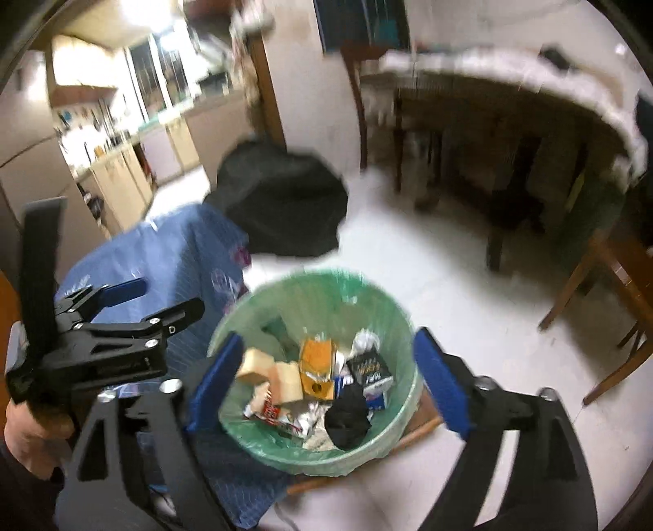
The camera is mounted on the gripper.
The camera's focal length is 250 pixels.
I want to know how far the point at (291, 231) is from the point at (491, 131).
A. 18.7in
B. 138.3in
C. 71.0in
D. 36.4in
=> D
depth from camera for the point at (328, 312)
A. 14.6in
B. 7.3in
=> A
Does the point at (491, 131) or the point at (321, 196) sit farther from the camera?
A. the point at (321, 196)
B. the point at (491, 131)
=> A
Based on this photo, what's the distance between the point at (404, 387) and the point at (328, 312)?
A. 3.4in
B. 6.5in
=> B
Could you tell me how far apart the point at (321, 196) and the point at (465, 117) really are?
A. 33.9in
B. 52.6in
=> A
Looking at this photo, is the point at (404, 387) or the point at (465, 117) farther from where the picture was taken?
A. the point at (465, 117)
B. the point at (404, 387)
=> A
